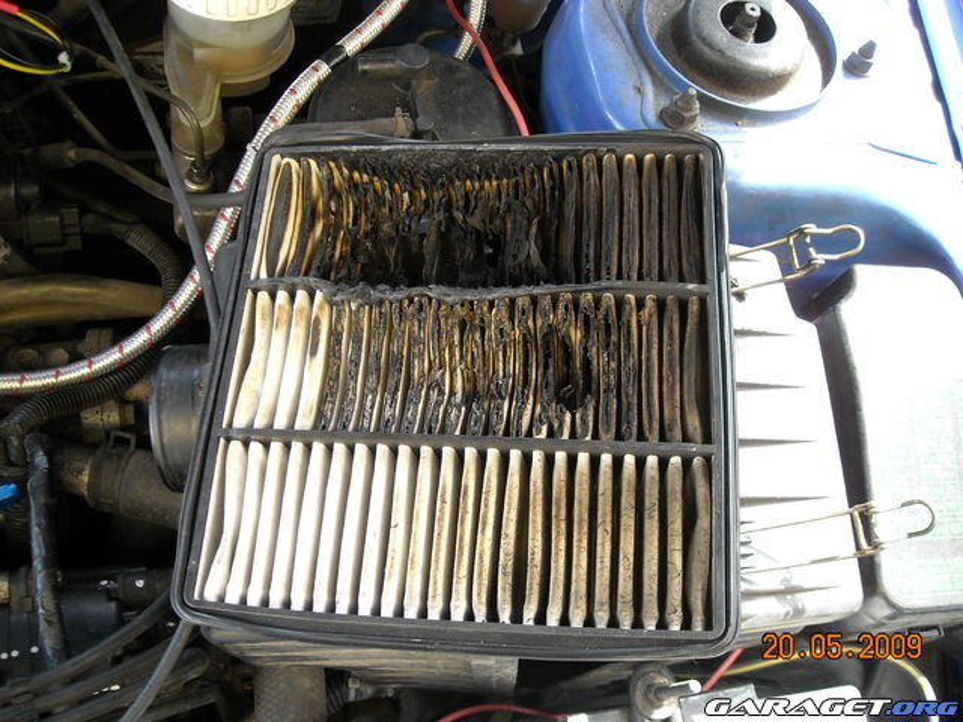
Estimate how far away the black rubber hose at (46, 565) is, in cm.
57.4
